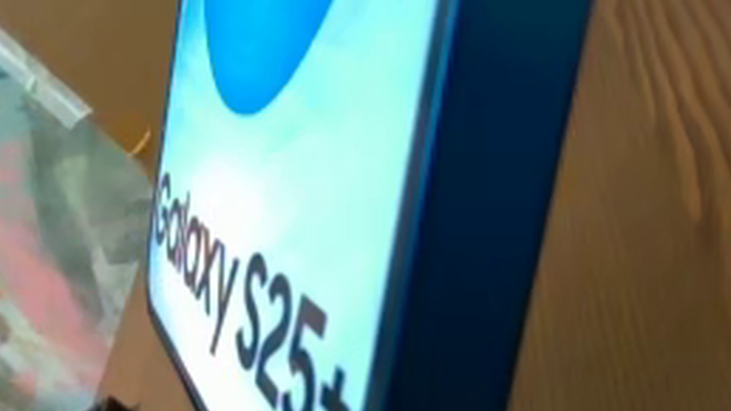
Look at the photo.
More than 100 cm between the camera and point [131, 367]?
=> No.
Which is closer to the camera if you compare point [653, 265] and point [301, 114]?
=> Point [301, 114].
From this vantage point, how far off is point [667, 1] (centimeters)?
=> 53.5 cm.
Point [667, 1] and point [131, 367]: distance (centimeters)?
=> 43.9 cm.
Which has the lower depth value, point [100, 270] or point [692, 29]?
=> Point [692, 29].
